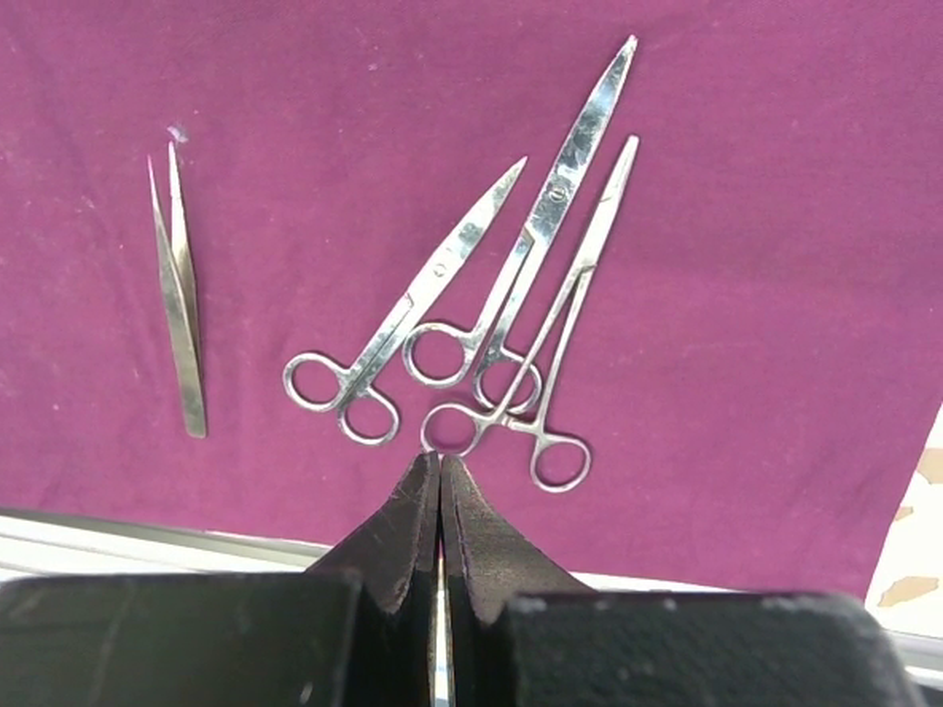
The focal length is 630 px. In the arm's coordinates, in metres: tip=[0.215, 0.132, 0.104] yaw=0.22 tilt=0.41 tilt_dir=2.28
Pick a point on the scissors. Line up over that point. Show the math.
Scissors: pixel (572, 290)
Spot straight below the gripper: (494, 315)
Error right in the image ~ 0.027 m
Error up in the image ~ 0.011 m
Image right, in the arm's axes = (cos(yaw), sin(yaw)) = (cos(0.22), sin(0.22)) = (0.976, 0.218)
Image up, in the arm's axes = (-sin(yaw), cos(yaw)) = (-0.218, 0.976)
Move = error right * image right + error up * image up = 0.027 * (0.976, 0.218) + 0.011 * (-0.218, 0.976) = (0.024, 0.017) m
New position = tip + move = (0.215, 0.132) + (0.024, 0.017) = (0.239, 0.149) m
Distance to move = sqrt(0.024**2 + 0.017**2) = 0.029 m
Lined up before the move (within 0.02 m)? 0.029 >= 0.02, so no
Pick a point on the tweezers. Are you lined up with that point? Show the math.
Tweezers: pixel (176, 274)
Spot straight below the gripper: (494, 315)
Error right in the image ~ -0.124 m
Error up in the image ~ 0.009 m
Image right, in the arm's axes = (cos(yaw), sin(yaw)) = (cos(0.22), sin(0.22)) = (0.976, 0.218)
Image up, in the arm's axes = (-sin(yaw), cos(yaw)) = (-0.218, 0.976)
Move = error right * image right + error up * image up = -0.124 * (0.976, 0.218) + 0.009 * (-0.218, 0.976) = (-0.123, -0.018) m
New position = tip + move = (0.215, 0.132) + (-0.123, -0.018) = (0.092, 0.114) m
Distance to move = sqrt((-0.123)**2 + (-0.018)**2) = 0.124 m
Lined up (within 0.02 m)? 0.124 >= 0.02, so no
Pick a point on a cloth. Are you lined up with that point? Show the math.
Cloth: pixel (749, 386)
Spot straight below the gripper: (494, 315)
Error right in the image ~ 0.094 m
Error up in the image ~ -0.021 m
Image right, in the arm's axes = (cos(yaw), sin(yaw)) = (cos(0.22), sin(0.22)) = (0.976, 0.218)
Image up, in the arm's axes = (-sin(yaw), cos(yaw)) = (-0.218, 0.976)
Move = error right * image right + error up * image up = 0.094 * (0.976, 0.218) + (-0.021) * (-0.218, 0.976) = (0.096, 0.000) m
New position = tip + move = (0.215, 0.132) + (0.096, 0.000) = (0.311, 0.132) m
Distance to move = sqrt(0.096**2 + 0.000**2) = 0.096 m
Lined up (within 0.02 m)? 0.096 >= 0.02, so no
